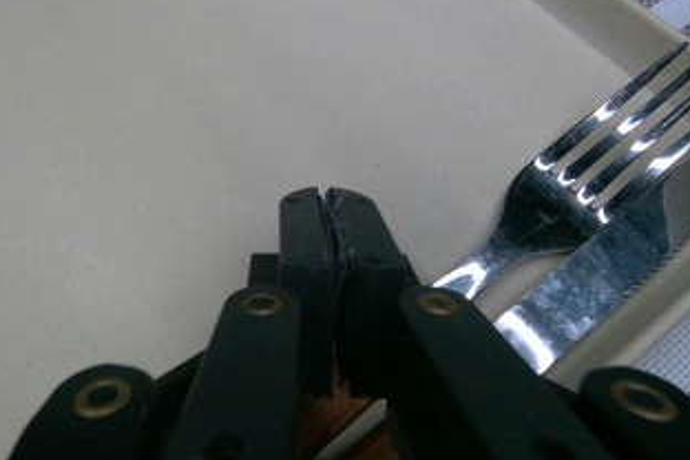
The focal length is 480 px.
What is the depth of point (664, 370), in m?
0.110
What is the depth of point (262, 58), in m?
0.150
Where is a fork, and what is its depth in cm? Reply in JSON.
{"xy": [551, 217], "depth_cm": 12.3}
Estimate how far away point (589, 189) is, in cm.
12.5
